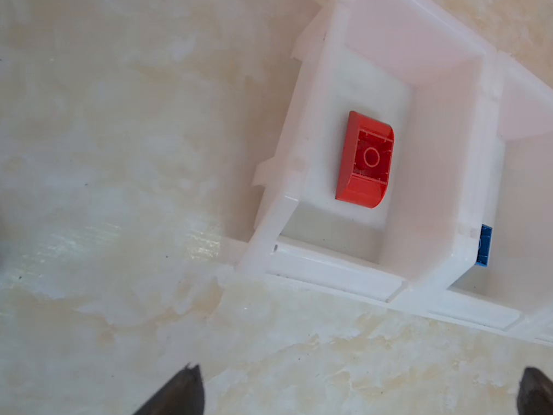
Operator: please estimate depth for pixel [147, 134]
A rough figure will do. Answer in a sentence.
Robot: I'd say 24 centimetres.
Operator: please estimate depth for pixel [122, 1]
A rough figure will do. Answer in a sentence.
Robot: I'd say 23 centimetres.
Operator: please estimate depth for pixel [88, 104]
A rough figure will do. Answer in a sentence.
Robot: I'd say 23 centimetres.
Operator: please estimate depth for pixel [141, 380]
A rough figure will do. Answer in a sentence.
Robot: I'd say 24 centimetres.
Operator: please estimate depth for pixel [258, 201]
A rough figure will do. Answer in a sentence.
Robot: I'd say 26 centimetres.
Operator: please estimate depth for pixel [303, 310]
A rough figure will do. Answer in a sentence.
Robot: I'd say 26 centimetres.
